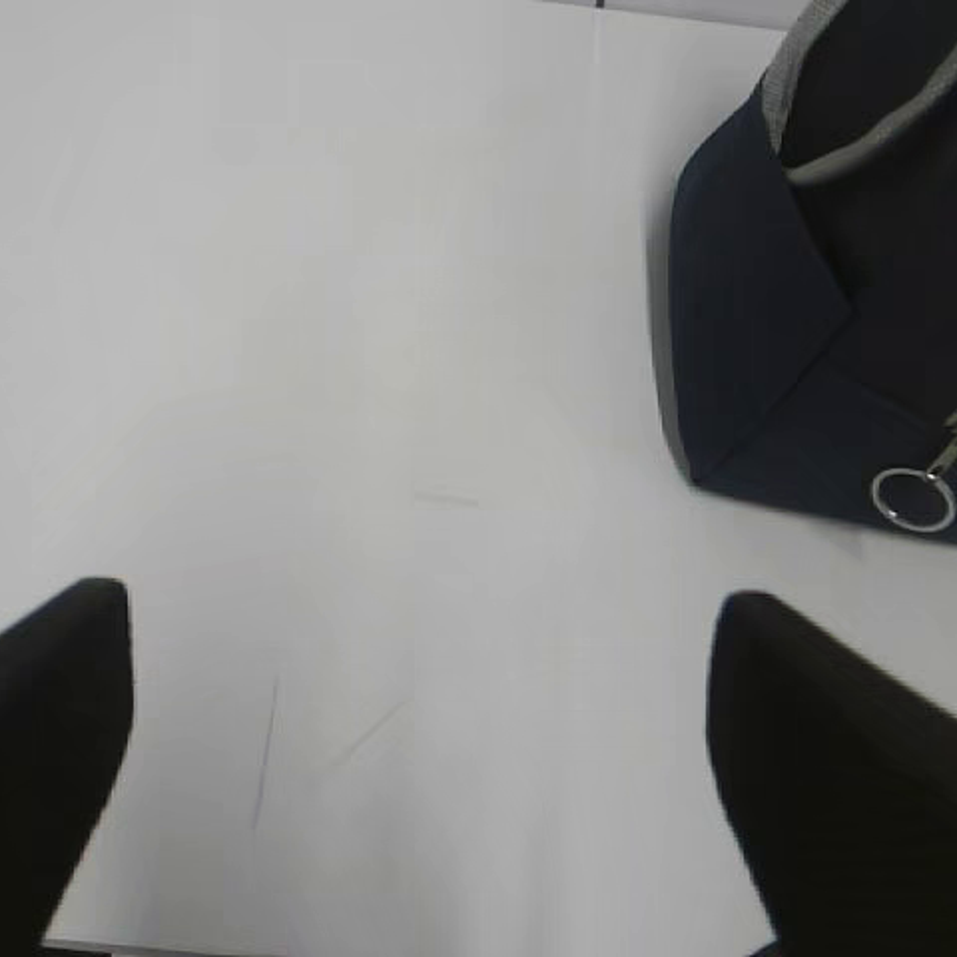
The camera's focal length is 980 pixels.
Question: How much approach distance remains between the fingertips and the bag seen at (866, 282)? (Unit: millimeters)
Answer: Still 227 mm.

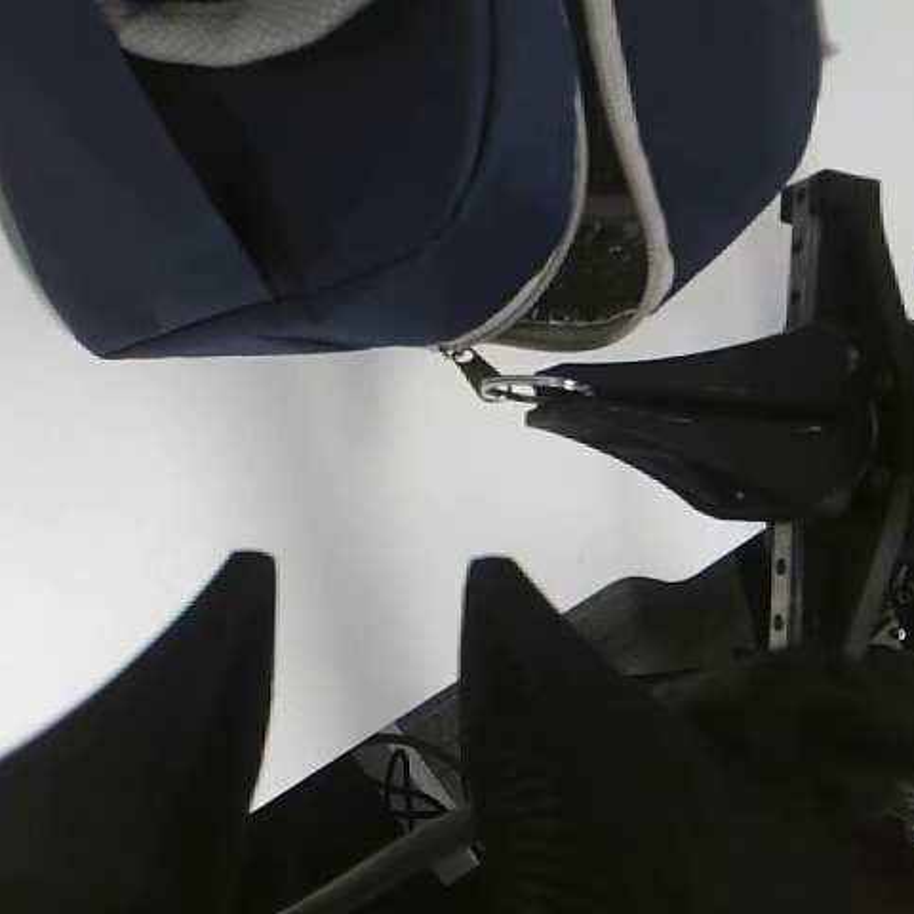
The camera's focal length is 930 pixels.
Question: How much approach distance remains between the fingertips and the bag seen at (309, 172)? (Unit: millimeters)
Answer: Still 108 mm.

